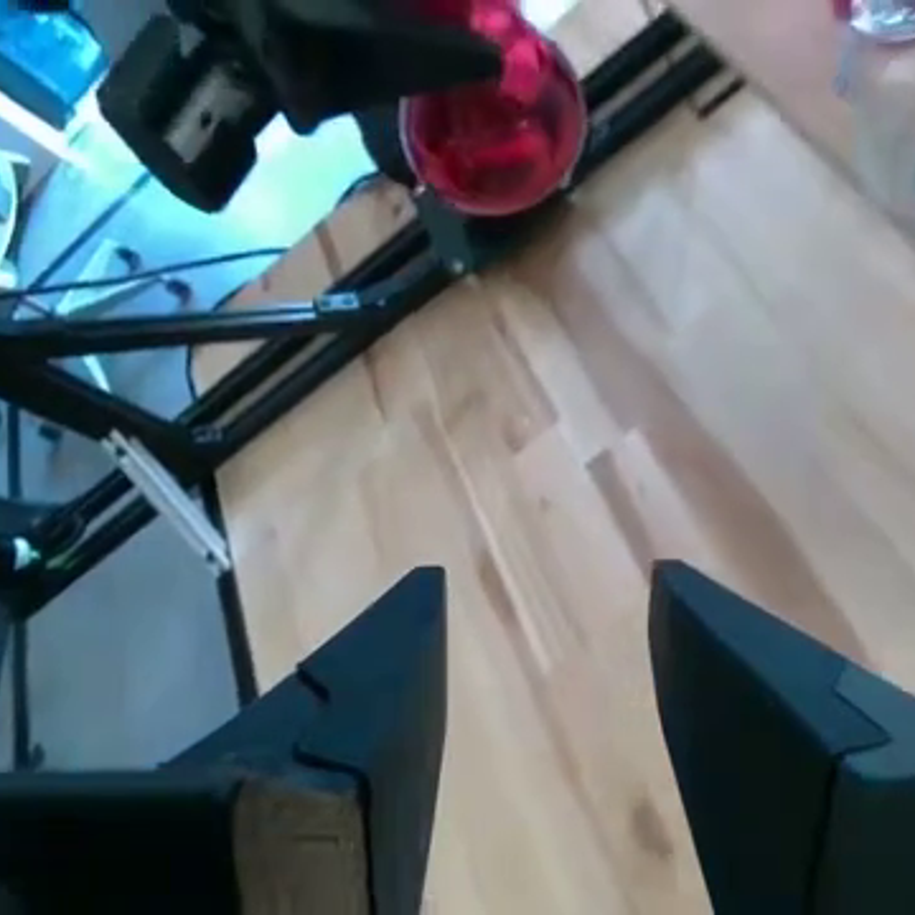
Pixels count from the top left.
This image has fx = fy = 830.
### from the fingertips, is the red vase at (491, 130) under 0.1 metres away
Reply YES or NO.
NO

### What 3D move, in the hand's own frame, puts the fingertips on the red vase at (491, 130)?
left 0.004 metres; up 0.062 metres; forward 0.217 metres

